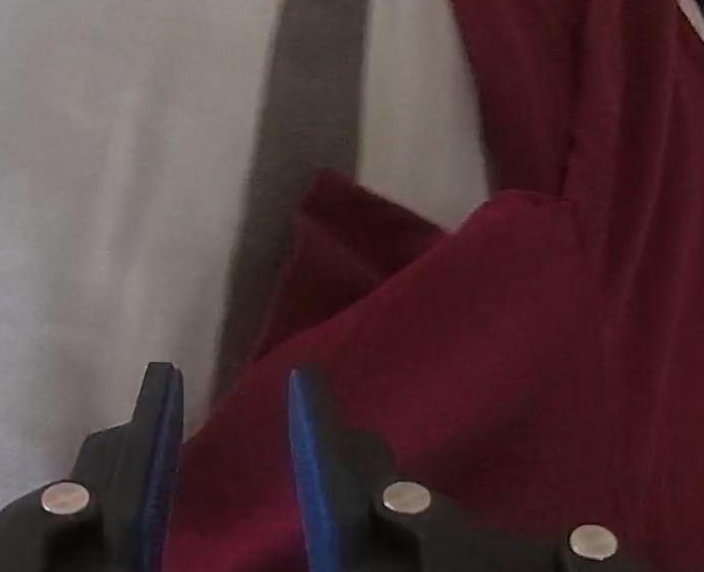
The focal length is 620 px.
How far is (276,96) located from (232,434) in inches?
4.94

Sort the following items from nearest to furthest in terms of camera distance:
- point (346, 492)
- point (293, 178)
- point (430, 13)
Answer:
1. point (346, 492)
2. point (293, 178)
3. point (430, 13)

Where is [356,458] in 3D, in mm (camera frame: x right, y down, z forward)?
(1, 27, 94)

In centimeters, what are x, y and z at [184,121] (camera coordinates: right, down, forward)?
(-5.5, -5.5, 19.5)

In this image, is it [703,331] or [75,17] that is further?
[703,331]

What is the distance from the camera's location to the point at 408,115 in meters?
0.244

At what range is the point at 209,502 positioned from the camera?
0.478 ft

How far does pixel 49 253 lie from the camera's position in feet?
0.532

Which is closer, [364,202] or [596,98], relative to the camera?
[364,202]

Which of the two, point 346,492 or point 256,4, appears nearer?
point 346,492

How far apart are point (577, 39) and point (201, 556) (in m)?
0.317

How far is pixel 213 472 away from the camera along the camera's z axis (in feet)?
0.482

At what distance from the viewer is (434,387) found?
0.171 m

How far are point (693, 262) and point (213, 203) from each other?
24.9cm

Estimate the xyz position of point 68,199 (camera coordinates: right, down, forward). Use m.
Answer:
(-0.084, -0.025, 0.169)

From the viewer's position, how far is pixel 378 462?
94 millimetres

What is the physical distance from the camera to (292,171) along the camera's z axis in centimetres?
20.9

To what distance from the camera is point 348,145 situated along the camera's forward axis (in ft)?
0.734

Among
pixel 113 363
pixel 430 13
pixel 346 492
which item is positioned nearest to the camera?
pixel 346 492

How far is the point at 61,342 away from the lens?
0.516 feet

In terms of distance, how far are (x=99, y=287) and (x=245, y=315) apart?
45 mm

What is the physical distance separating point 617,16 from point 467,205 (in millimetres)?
199
